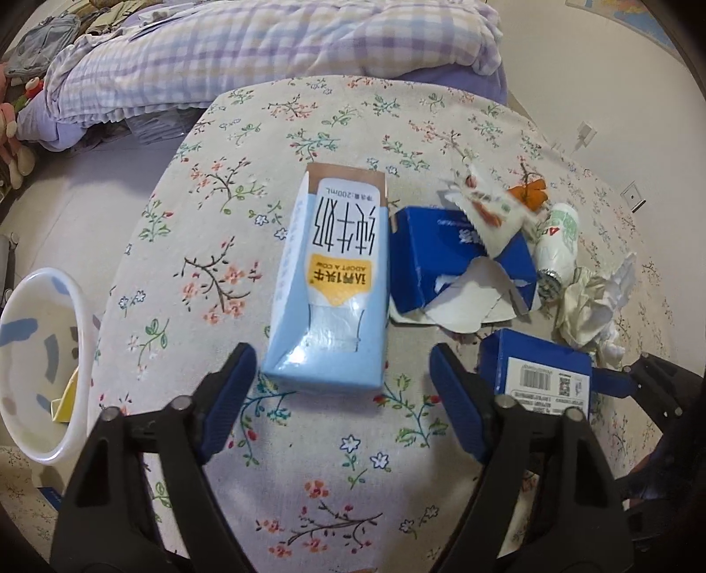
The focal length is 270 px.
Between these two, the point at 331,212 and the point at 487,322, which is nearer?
the point at 331,212

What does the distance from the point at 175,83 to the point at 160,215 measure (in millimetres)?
382

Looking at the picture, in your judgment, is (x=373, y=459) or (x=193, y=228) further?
(x=193, y=228)

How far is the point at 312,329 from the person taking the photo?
104 mm

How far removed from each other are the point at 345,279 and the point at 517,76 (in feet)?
6.74

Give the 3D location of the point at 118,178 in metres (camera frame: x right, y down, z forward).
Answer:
(-0.698, -0.311, 0.592)

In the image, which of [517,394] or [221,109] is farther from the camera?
[221,109]

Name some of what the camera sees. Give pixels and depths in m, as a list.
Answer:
- milk carton (329, 282): 0.113 m

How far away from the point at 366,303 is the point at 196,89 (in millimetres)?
493

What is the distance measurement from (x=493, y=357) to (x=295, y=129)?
23.7cm

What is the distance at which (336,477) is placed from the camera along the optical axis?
0.10 metres

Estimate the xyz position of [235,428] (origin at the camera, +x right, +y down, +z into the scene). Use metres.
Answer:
(-0.052, 0.073, 0.111)

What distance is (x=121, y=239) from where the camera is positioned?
1.642 ft

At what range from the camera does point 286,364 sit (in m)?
0.10

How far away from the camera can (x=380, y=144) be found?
0.22 metres

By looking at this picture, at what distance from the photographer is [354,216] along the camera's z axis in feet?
0.43

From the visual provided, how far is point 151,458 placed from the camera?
9.4cm

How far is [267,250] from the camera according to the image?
0.522ft
